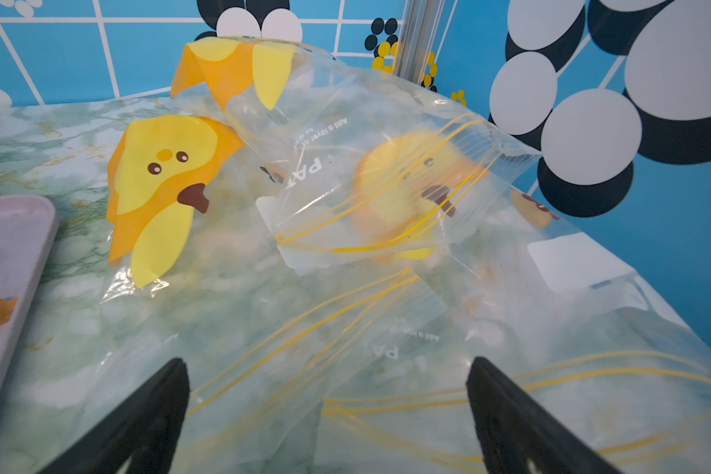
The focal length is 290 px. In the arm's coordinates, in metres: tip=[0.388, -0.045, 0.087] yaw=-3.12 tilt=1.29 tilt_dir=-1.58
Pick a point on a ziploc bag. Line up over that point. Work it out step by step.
Ziploc bag: pixel (610, 361)
Spot straight below the gripper: (309, 432)
Offset right in the image: about 0.190 m
Offset up in the image: about 0.038 m
Image right, in the arm's axes = (cos(yaw), sin(yaw)) = (cos(-3.12), sin(-3.12)) = (-1.000, -0.022)
Image up, in the arm's axes = (-sin(yaw), cos(yaw)) = (0.022, -1.000)
Move = offset right * image right + offset up * image up = 0.190 * (-1.000, -0.022) + 0.038 * (0.022, -1.000) = (-0.189, -0.042) m
New position = tip + move = (0.388, -0.045) + (-0.189, -0.042) = (0.199, -0.087) m
Distance to move = sqrt((-0.189)^2 + (-0.042)^2) = 0.194 m
Lined up to begin with (within 0.02 m)? 0.194 >= 0.02, so no
